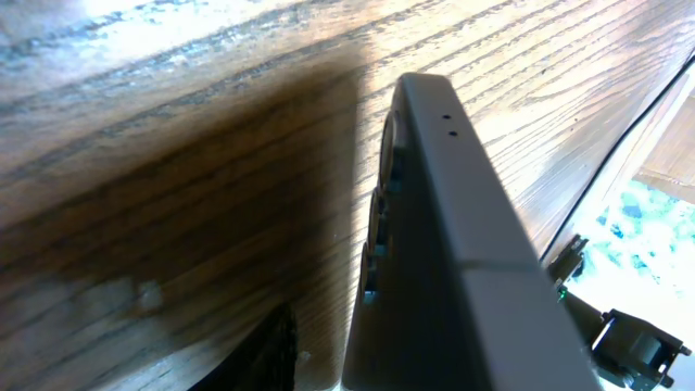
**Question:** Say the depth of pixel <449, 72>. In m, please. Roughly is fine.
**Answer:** The estimated depth of pixel <449, 72> from the camera is 0.10 meters.

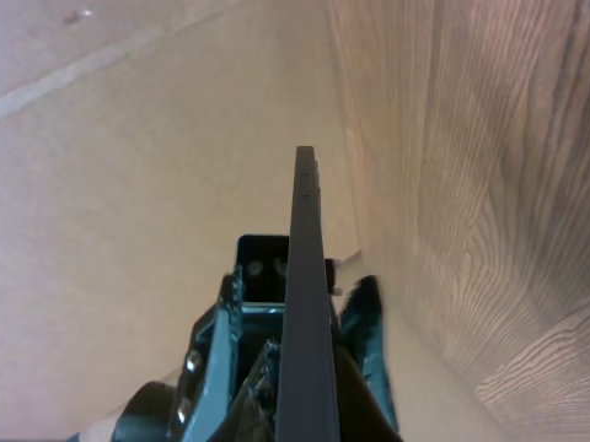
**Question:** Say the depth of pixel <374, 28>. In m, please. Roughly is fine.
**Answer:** The estimated depth of pixel <374, 28> from the camera is 0.38 meters.

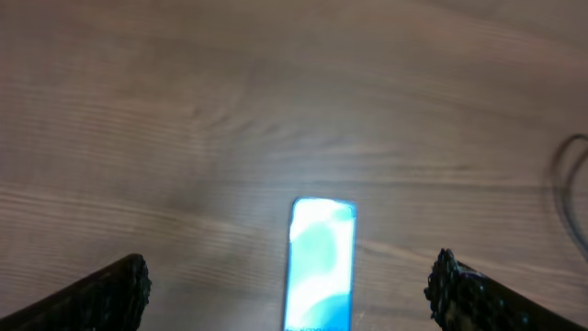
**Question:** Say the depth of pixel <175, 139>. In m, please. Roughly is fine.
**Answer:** The estimated depth of pixel <175, 139> from the camera is 0.34 meters.

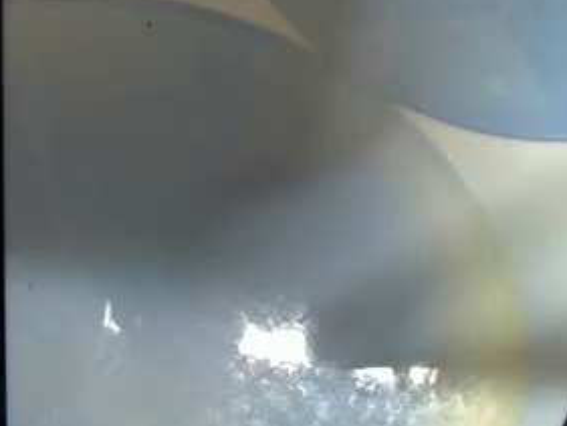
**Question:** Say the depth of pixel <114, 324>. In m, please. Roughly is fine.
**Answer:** The estimated depth of pixel <114, 324> from the camera is 0.08 meters.

